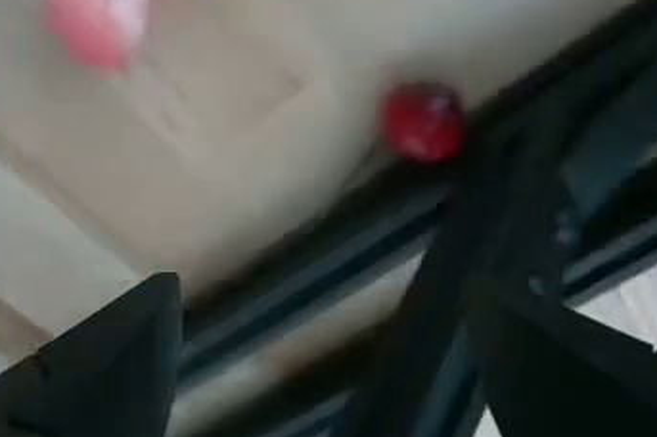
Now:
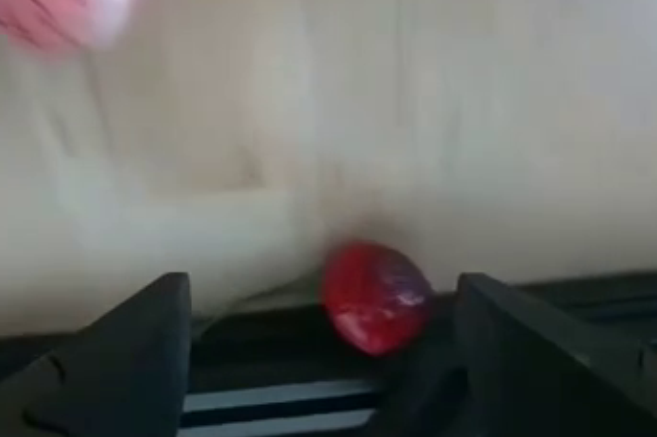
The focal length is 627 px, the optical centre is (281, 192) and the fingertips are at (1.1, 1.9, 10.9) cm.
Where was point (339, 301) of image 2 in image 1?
[399, 135]
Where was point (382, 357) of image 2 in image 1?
[446, 158]
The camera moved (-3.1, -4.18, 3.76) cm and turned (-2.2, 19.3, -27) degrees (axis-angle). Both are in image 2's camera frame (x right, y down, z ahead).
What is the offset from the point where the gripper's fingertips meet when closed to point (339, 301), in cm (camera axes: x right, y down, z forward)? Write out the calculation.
In image 1: (399, 135)
Lens distortion: small
With the camera's turn undone = (399, 135) rotated by (2.2, -19.3, 27) degrees = (212, 123)
Disparity in y = 123 − 301 = -178 px
Pixels from centre = 123 − 192 = -69 px
Depth = (focal length × move down − pixels from centre × move ahead) / disparity = (627 × (-4.18) − (-69) × 3.76) / (-178) = (-2620.86 − (-259.44)) / (-178) = -2361.42 / (-178) = 13.3 cm
Right of the camera = (x − centre x) × depth / focal length = (339 − 281) × 13.3 / 627 = 1.2 cm
Down from the camera = (y − centre y) × depth / focal length = (301 − 192) × 13.3 / 627 = 2.3 cm
Offset = (right, down, depth) − fingertips = (1.2, 2.3, 13.3) − (1.1, 1.9, 10.9) = (0.1, 0.4, 2.4) cm
Between the fingers? no
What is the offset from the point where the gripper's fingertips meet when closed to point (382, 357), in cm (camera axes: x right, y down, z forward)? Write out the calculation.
In image 1: (446, 158)
Lens distortion: small
With the camera's turn undone = (446, 158) rotated by (2.2, -19.3, 27) degrees = (242, 164)
Disparity in y = 164 − 357 = -193 px
Pixels from centre = 164 − 192 = -28 px
Depth = (focal length × move down − pixels from centre × move ahead) / disparity = (627 × (-4.18) − (-28) × 3.76) / (-193) = (-2620.86 − (-105.28)) / (-193) = -2515.58 / (-193) = 13.0 cm
Right of the camera = (x − centre x) × depth / focal length = (382 − 281) × 13.0 / 627 = 2.1 cm
Down from the camera = (y − centre y) × depth / focal length = (357 − 192) × 13.0 / 627 = 3.4 cm
Offset = (right, down, depth) − fingertips = (2.1, 3.4, 13.0) − (1.1, 1.9, 10.9) = (1.0, 1.5, 2.1) cm
Between the fingers? no
